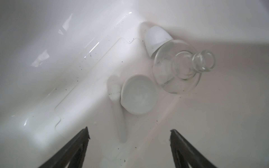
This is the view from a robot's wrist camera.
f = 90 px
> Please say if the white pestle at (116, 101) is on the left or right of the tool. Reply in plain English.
Aligning the TCP with the white pestle at (116, 101) requires a shift to the left.
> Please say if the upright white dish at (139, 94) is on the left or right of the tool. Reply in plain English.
Aligning the TCP with the upright white dish at (139, 94) requires a shift to the right.
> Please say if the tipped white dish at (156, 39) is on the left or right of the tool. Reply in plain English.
Aligning the TCP with the tipped white dish at (156, 39) requires a shift to the right.
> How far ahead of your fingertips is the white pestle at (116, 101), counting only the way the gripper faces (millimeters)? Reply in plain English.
Only counting the approach direction, the white pestle at (116, 101) is forward of the fingertip plane by 68 millimeters.
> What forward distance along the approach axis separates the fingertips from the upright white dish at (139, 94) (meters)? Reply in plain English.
Looking down the gripper's axis, the fingertips are behind the upright white dish at (139, 94) by 0.070 meters.
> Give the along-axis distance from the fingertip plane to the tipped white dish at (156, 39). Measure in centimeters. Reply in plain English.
Ignoring sideways offset, the tipped white dish at (156, 39) is ahead of the fingertips along the gripper's axis by 9.6 centimeters.
